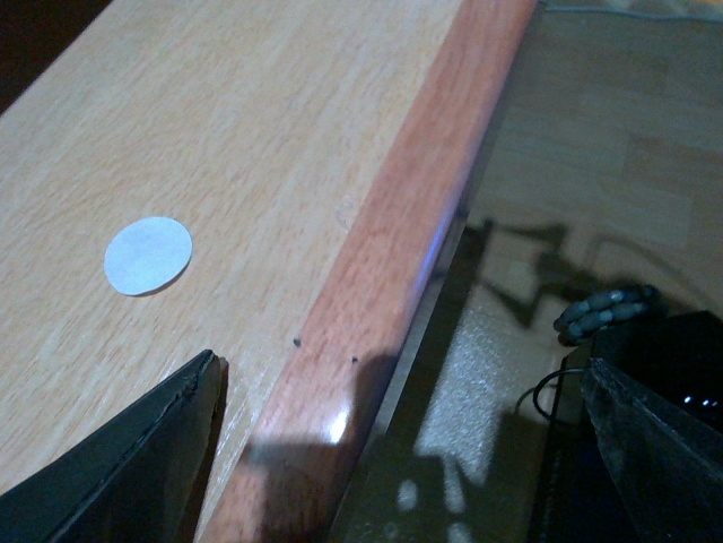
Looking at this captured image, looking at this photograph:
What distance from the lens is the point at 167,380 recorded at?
3.44 inches

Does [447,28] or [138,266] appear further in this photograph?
[447,28]

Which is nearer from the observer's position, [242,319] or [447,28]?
[242,319]

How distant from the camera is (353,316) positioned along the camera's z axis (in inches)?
4.23

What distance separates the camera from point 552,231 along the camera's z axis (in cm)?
83.9

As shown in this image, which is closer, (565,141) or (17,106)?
(17,106)

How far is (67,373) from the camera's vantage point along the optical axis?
0.370ft

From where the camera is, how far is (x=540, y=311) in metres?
0.78

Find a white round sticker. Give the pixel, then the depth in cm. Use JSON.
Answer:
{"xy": [147, 256], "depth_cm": 12.6}

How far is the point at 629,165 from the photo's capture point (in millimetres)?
888

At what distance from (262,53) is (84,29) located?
81 millimetres

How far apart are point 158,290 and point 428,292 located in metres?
0.07

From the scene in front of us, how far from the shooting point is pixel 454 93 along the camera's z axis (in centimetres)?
14.2

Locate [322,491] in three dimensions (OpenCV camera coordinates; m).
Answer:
(-0.008, 0.042, 0.089)

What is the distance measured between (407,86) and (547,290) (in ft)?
2.36

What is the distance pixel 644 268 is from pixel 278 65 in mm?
831

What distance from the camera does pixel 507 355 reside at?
754 millimetres

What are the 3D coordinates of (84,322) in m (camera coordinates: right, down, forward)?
(-0.074, 0.012, 0.119)
